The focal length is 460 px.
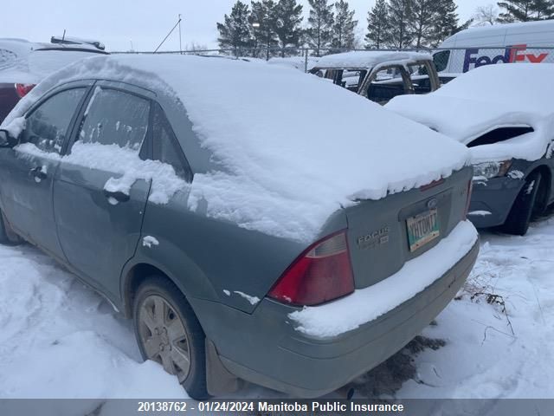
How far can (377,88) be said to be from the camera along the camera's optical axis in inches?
336

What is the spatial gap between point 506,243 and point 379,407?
2742 millimetres

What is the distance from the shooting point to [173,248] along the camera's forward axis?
210 centimetres

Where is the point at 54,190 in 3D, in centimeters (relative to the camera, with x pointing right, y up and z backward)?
(-141, 11, -291)

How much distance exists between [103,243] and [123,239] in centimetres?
24

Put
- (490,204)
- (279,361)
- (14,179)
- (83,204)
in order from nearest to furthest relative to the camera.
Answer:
(279,361), (83,204), (14,179), (490,204)

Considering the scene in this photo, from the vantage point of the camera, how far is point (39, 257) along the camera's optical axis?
3.84 meters

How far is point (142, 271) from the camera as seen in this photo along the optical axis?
243 centimetres

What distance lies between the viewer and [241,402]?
7.73ft

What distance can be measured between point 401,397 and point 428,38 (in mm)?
43088

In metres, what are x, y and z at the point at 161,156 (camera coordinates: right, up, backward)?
(-0.58, 0.26, -2.29)

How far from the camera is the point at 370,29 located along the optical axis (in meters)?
44.4

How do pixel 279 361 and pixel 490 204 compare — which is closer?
pixel 279 361

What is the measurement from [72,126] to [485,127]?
3.65m

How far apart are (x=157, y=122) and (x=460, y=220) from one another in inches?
71.5

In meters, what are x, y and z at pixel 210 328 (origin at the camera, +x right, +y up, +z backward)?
(-0.29, -0.53, -2.04)

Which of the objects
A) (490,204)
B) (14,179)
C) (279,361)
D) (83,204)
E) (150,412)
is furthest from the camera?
(490,204)

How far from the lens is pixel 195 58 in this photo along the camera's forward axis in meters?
2.83

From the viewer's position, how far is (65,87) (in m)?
3.10

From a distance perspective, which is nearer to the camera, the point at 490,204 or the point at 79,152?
the point at 79,152

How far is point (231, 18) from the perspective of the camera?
45.8m

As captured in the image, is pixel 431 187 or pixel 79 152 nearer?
pixel 431 187

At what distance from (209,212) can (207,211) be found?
0.01 metres
